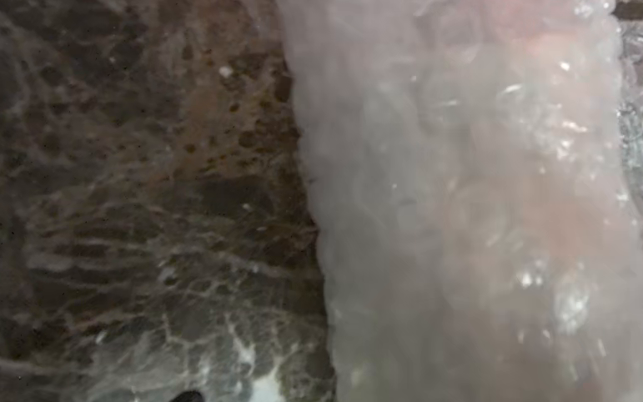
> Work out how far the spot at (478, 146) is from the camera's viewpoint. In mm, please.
The depth is 104 mm.
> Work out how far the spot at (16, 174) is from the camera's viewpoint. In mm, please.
The depth is 130 mm.
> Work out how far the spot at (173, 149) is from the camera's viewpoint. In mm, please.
The depth is 138 mm.
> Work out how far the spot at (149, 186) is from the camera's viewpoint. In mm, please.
The depth is 137 mm.
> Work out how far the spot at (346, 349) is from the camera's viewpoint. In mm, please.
The depth is 127 mm.
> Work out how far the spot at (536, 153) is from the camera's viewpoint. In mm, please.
The depth is 103 mm.
